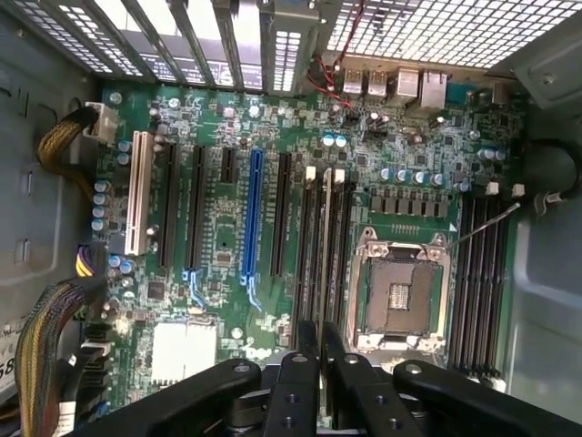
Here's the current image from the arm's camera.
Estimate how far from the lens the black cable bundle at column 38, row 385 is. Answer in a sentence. It's about 0.18 m away.
